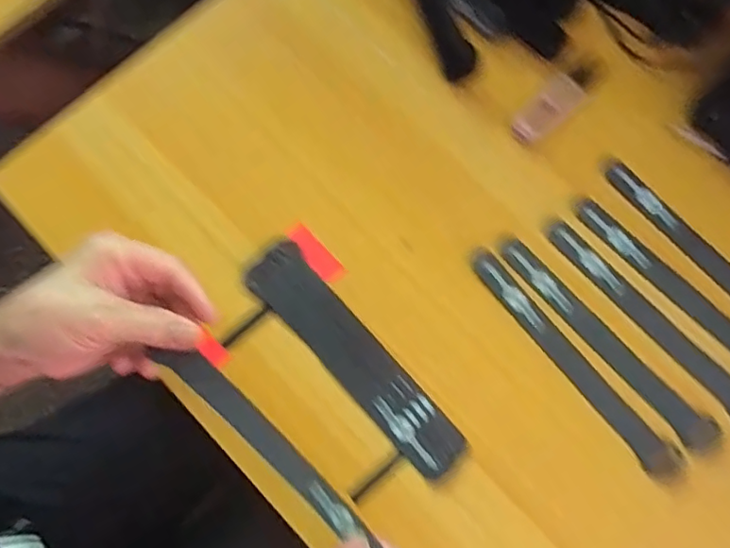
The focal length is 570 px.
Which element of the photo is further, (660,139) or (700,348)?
(660,139)

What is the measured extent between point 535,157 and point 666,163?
110mm

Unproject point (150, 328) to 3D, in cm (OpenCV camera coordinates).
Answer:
(-12.3, 3.1, 31.8)

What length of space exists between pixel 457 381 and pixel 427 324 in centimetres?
4.6

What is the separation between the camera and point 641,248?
43.6cm

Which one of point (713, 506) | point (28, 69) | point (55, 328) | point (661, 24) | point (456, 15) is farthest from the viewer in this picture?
point (28, 69)

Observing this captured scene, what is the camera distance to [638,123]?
468 mm

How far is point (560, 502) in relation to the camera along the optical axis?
39.8 centimetres

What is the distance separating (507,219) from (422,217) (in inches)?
2.53

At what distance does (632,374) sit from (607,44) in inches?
10.40

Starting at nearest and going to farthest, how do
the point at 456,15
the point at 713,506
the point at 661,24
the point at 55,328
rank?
the point at 55,328, the point at 713,506, the point at 456,15, the point at 661,24

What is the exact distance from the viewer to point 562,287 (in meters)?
0.42

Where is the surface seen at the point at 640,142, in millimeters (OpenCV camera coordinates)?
(221, -106, 468)

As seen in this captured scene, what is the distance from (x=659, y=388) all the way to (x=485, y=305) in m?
0.13

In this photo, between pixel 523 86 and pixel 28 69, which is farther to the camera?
pixel 28 69

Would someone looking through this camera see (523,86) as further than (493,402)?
Yes

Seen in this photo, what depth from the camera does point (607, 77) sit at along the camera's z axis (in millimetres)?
471

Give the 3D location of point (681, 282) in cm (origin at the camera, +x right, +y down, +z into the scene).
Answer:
(23.4, 0.7, 43.3)

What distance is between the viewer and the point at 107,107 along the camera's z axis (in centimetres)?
44.1

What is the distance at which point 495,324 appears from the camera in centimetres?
42.2

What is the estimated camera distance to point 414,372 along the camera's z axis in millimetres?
416

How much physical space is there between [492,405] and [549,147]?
0.20 metres

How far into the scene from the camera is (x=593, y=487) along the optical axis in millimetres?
397
